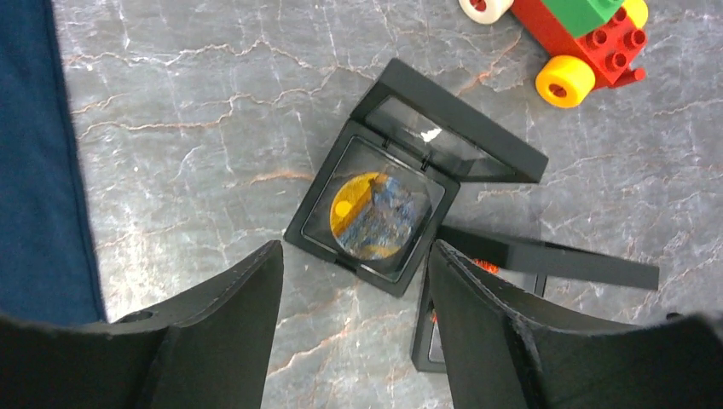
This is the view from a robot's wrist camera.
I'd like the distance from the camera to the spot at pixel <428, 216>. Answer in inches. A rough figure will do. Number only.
8
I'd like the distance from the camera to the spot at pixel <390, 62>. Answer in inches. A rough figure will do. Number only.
5
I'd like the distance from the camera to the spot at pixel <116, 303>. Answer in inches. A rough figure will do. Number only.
7
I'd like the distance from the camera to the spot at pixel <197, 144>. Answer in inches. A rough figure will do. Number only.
7
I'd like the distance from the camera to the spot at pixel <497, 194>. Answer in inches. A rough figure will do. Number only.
8
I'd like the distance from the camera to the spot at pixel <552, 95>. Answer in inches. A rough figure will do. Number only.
8
